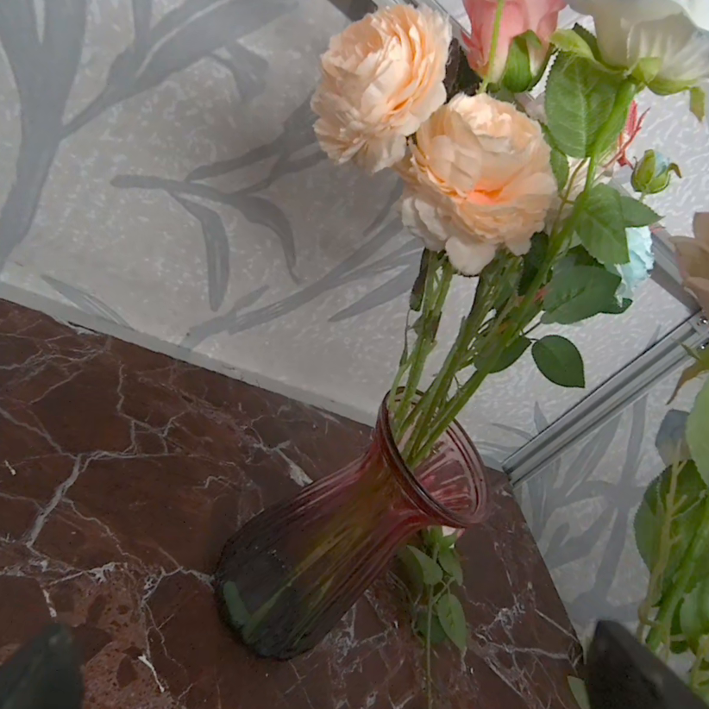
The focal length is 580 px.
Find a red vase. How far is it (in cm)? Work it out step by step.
Pixel: (313, 550)
Endpoints: (223, 617), (467, 436)
Size in pixels = √((467 - 223)² + (617 - 436)²) = 304 px
True size ≈ 22.7 cm
Depth = focal length × true size / size in pixels = 580 × 22.7 / 304 = 43.3 cm
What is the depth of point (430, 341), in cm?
33.6
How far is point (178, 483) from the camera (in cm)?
51.2
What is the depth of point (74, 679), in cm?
9.6
